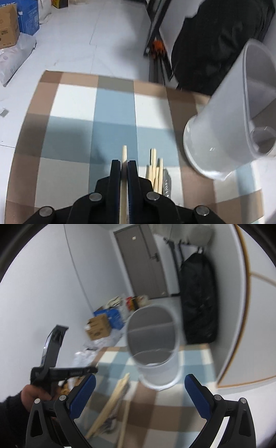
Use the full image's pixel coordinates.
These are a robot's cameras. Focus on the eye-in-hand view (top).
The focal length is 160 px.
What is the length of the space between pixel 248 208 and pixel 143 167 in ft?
0.747

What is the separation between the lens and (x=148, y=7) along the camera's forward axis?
1724 millimetres

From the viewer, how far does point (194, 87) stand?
1.600 feet

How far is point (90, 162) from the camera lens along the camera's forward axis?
0.596 feet

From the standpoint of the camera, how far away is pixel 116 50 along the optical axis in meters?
1.023

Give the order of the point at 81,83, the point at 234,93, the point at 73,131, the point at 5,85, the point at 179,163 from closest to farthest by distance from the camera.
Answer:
the point at 234,93, the point at 73,131, the point at 179,163, the point at 81,83, the point at 5,85

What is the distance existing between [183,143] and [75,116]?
16.3 cm

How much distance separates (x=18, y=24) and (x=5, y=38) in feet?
0.519

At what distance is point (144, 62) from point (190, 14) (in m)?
0.446

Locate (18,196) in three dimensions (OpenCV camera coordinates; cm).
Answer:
(-13.6, 9.4, 12.5)

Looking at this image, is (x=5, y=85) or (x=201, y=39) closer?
(x=201, y=39)

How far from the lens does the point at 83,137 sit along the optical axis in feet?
0.646

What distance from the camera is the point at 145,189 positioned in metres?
0.082

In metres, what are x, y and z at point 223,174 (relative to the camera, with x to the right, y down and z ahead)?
(0.131, 0.090, 0.202)

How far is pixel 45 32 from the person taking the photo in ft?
3.156

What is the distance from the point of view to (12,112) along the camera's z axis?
1.871ft

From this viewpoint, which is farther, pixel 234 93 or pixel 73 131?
pixel 73 131
